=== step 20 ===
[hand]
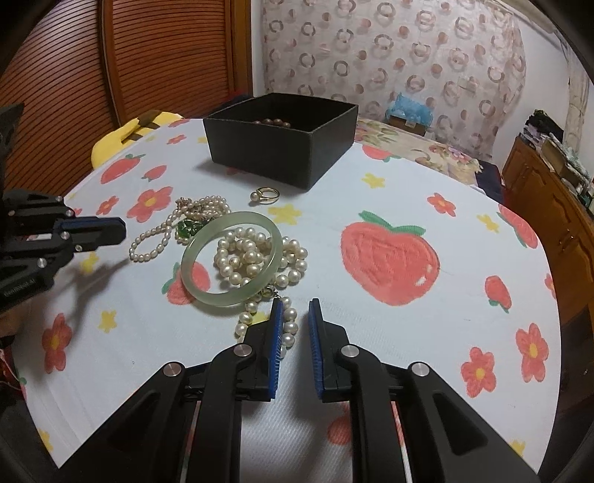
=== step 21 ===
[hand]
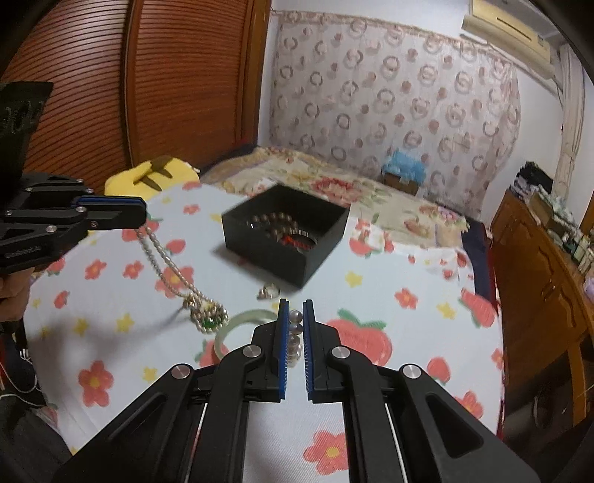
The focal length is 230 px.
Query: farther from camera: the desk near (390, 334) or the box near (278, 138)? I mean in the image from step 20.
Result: box
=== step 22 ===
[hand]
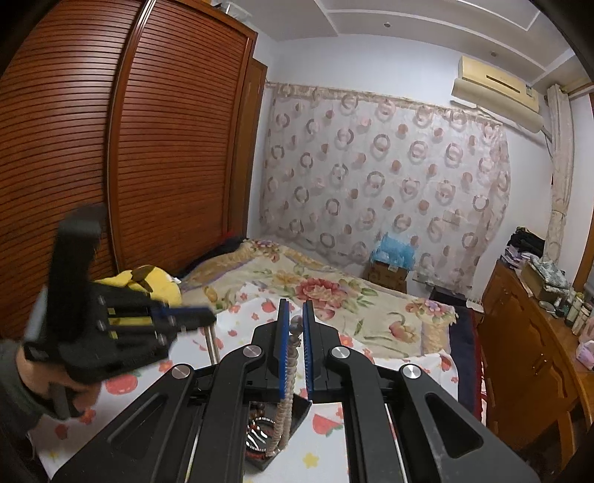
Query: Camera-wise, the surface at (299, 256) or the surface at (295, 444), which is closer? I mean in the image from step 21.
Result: surface at (295, 444)
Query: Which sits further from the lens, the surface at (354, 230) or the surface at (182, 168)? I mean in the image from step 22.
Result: surface at (354, 230)
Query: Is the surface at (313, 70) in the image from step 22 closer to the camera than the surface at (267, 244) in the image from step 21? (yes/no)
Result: No.
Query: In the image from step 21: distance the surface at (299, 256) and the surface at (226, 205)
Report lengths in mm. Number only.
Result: 230
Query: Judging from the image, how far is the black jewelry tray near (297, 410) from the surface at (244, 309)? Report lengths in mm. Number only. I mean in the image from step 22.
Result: 628
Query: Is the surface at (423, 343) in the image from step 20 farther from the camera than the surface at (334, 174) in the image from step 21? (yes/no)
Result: No.
